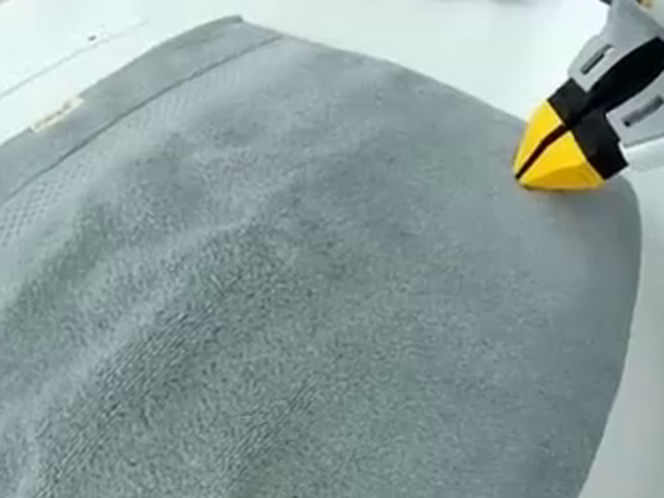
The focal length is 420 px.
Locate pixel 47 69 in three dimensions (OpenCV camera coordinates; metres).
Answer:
(-0.246, -0.183, 0.301)

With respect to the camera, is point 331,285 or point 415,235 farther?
point 415,235

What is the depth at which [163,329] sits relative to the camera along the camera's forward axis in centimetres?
13.9

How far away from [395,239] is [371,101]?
11.5cm

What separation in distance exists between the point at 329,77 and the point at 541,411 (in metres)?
0.231

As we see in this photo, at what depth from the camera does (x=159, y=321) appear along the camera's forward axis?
141 millimetres

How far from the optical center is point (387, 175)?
0.206 m

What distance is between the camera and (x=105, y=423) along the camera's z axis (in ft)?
0.371

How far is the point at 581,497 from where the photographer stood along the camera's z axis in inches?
4.73

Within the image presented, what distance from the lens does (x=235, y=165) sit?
199 millimetres

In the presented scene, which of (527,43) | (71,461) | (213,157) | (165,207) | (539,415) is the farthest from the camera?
(527,43)

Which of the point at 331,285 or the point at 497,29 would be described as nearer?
the point at 331,285

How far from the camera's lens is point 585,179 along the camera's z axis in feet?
0.634

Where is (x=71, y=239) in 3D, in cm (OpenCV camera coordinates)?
(-11.4, -0.9, 16.3)

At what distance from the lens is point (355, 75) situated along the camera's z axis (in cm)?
27.6

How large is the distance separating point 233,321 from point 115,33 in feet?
1.201

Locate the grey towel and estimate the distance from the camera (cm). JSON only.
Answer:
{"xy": [247, 275], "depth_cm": 15.8}

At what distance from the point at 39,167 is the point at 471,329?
0.235 m
